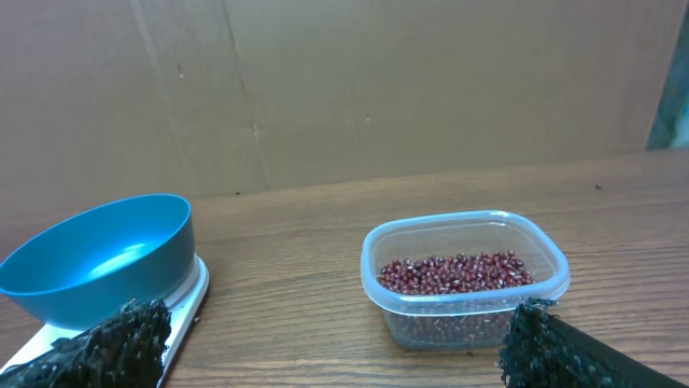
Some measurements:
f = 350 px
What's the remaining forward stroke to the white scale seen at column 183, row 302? 20.6 cm.
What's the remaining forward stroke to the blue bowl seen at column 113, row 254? 26.7 cm.
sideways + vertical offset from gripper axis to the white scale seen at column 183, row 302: Left 16.4 cm and down 18.1 cm.
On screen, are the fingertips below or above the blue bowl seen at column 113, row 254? Below.
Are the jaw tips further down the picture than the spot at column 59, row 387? No.
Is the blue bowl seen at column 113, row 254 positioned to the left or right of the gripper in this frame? Left.
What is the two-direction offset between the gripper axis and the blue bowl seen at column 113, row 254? Left 27.1 cm and down 16.6 cm.
